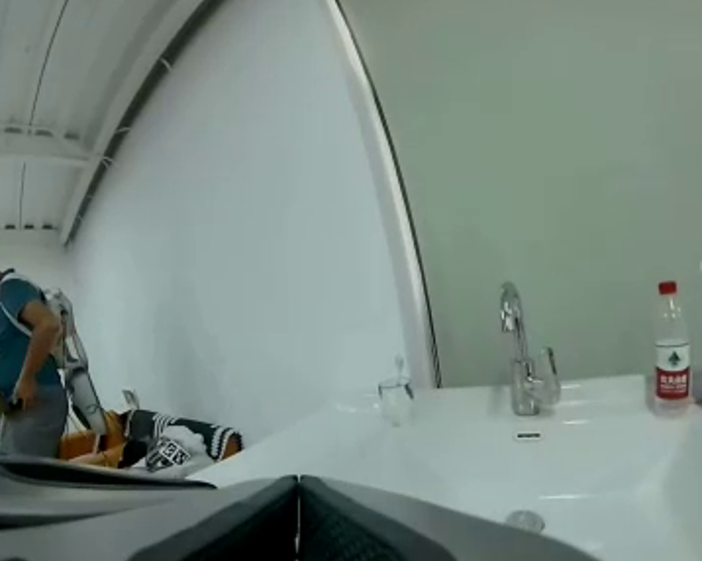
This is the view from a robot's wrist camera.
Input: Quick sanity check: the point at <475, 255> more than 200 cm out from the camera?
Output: No
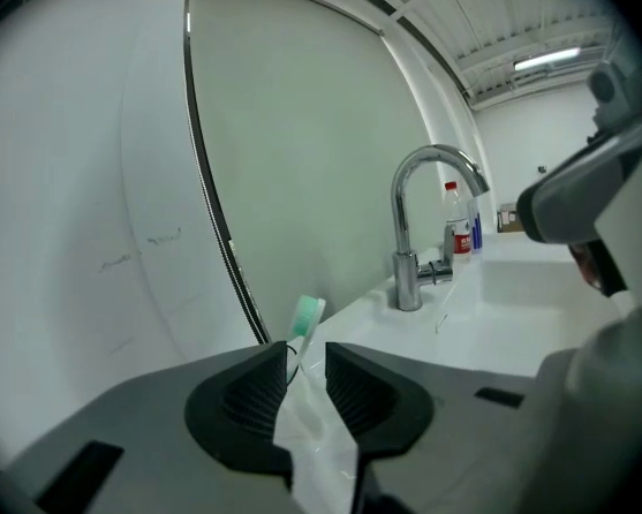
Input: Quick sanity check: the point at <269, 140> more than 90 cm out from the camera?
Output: No
